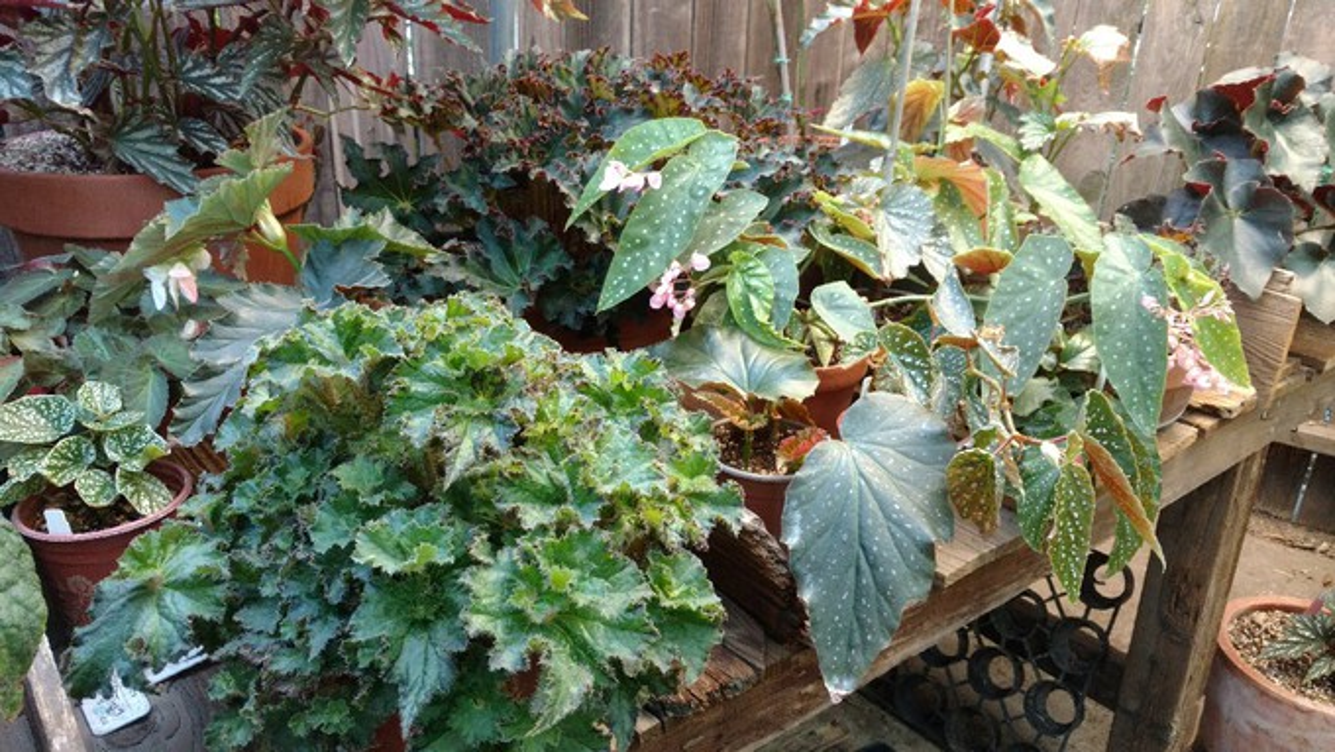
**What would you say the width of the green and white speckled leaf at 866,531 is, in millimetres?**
130 millimeters.

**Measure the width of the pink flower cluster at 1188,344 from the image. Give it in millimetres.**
65 millimeters.

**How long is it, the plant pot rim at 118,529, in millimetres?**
151 millimeters.

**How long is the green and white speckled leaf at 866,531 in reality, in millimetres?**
240 millimeters.

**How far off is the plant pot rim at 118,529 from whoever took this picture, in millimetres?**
1138 millimeters.

